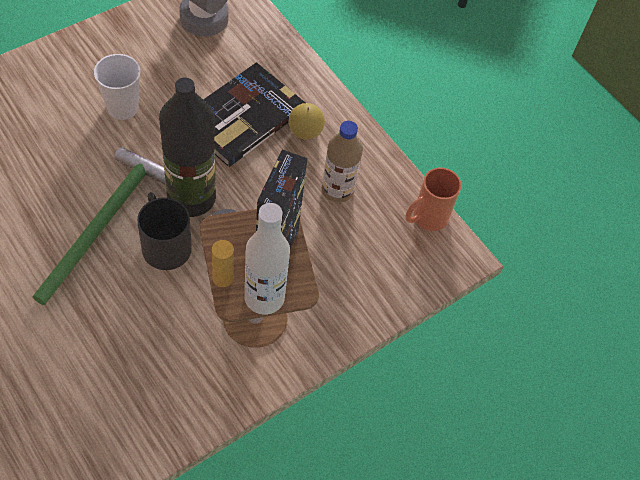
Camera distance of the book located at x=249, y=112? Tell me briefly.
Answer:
1.79 meters, roughly.
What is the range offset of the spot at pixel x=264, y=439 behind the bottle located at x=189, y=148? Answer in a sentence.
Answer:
Depth difference is 0.74 meters.
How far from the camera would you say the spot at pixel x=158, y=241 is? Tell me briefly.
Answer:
1.54 meters or so.
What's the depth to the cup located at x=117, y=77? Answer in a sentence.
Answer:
The cup located at x=117, y=77 sits about 1.77 meters away.
